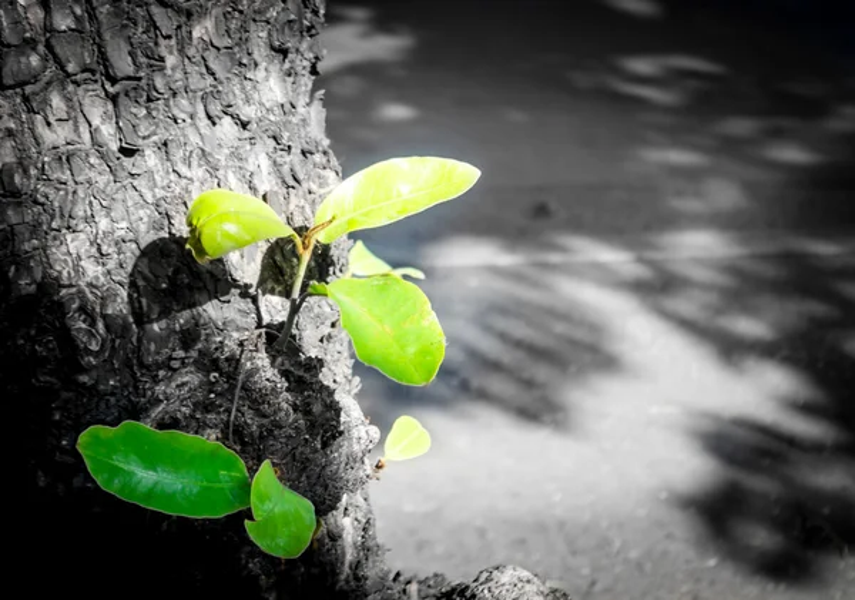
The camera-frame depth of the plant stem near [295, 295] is 0.627 meters.
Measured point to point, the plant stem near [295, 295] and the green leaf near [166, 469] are 0.117 meters apart.
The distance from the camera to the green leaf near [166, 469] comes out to 0.571 meters.
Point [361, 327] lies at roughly 0.593 meters from the camera.
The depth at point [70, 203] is 0.610 meters.
